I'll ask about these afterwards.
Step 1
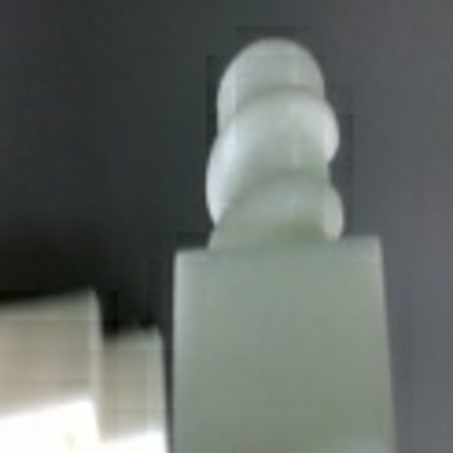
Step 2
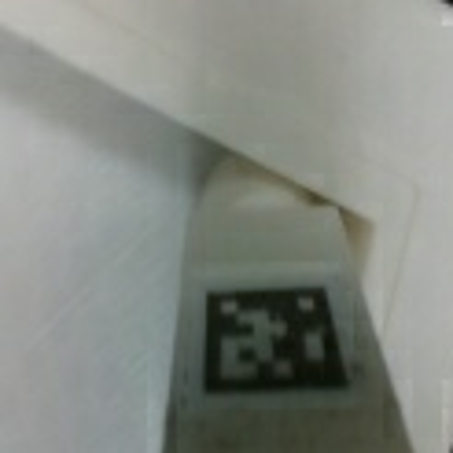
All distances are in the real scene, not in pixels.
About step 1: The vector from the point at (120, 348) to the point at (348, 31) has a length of 9.8 centimeters.
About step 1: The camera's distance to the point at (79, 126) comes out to 18.1 centimeters.
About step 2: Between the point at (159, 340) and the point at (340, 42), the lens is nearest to the point at (340, 42).
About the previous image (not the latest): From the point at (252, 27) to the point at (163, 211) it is 4.5 centimeters.
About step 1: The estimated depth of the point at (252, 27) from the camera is 18.1 centimeters.
